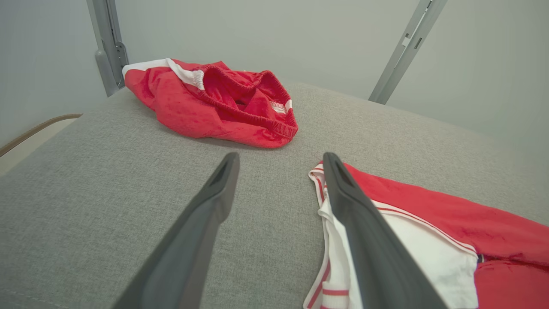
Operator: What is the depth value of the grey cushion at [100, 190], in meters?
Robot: roughly 0.200 meters
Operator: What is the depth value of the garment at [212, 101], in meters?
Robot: roughly 0.265 meters
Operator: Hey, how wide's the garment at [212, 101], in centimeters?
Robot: roughly 9.4 centimeters
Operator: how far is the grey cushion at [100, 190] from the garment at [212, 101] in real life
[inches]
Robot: roughly 6.0 inches
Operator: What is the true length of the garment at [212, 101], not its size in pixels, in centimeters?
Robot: roughly 23.1 centimeters
